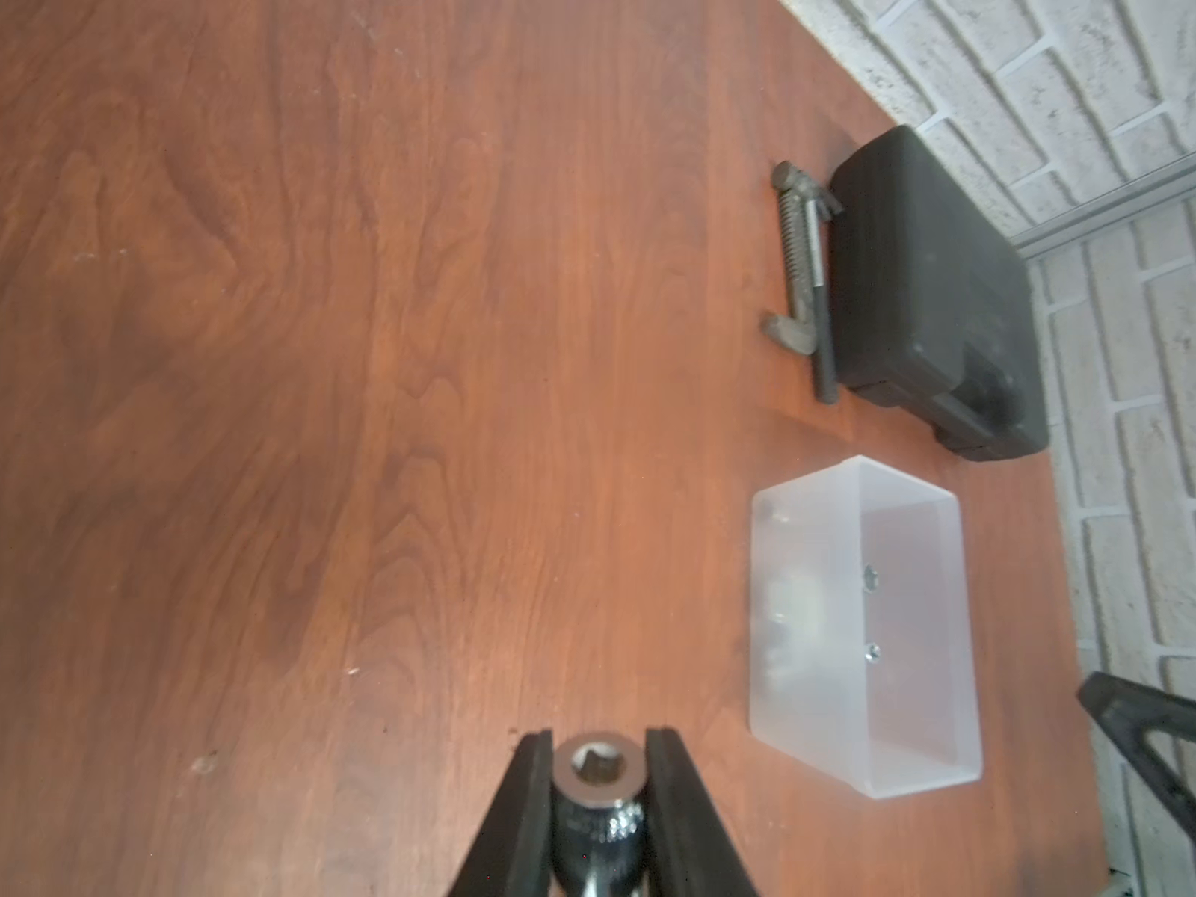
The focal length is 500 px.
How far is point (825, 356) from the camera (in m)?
0.36
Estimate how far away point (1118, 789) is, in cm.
55.9
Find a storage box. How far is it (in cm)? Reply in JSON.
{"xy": [859, 664], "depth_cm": 22.6}
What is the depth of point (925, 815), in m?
0.36
